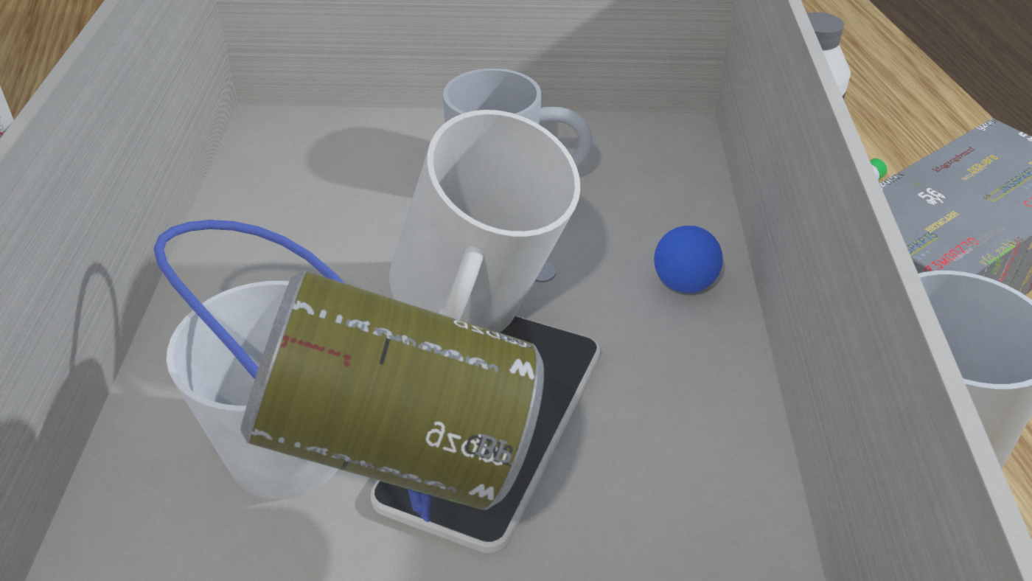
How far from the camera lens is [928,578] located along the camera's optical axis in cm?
35.1

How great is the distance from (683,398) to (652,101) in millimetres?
307

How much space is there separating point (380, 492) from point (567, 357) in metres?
0.138

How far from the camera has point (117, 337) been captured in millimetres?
569

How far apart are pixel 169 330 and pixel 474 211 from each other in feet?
0.656

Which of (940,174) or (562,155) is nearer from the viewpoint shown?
(562,155)

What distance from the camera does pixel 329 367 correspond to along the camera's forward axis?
37.1 cm

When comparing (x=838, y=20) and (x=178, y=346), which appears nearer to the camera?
(x=178, y=346)

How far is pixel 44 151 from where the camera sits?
0.479 metres

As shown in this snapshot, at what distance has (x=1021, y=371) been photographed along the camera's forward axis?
20.30 inches

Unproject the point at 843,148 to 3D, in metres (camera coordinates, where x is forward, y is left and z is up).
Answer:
(0.457, -0.154, 0.067)

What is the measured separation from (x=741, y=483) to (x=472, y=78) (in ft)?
1.103

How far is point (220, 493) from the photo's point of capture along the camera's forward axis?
1.665 feet

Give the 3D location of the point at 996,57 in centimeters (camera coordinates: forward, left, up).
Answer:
(271.2, -133.5, 64.6)

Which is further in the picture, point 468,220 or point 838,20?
point 838,20

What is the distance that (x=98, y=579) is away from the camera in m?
0.470

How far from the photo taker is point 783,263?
0.561 metres
